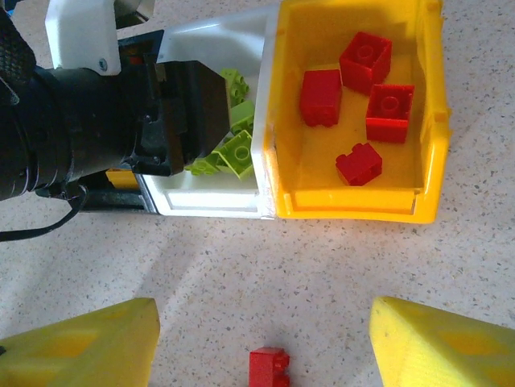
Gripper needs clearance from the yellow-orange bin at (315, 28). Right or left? left
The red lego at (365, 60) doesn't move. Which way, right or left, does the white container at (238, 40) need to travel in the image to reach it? right
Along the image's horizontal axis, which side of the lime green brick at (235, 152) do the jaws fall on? right
